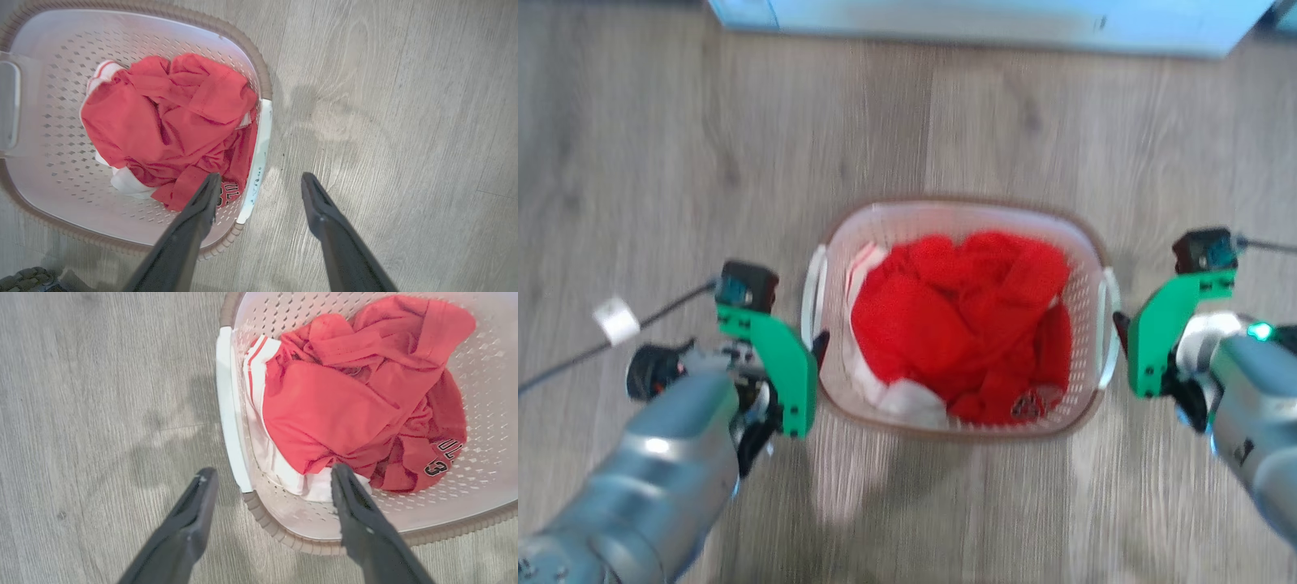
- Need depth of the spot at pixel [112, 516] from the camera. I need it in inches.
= 14.0
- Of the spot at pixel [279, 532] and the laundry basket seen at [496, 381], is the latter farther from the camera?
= yes
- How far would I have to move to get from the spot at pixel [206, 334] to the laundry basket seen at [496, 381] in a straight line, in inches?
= 13.3
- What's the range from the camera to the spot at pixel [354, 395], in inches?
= 11.7
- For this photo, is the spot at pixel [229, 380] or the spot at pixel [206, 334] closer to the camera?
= spot at pixel [229, 380]
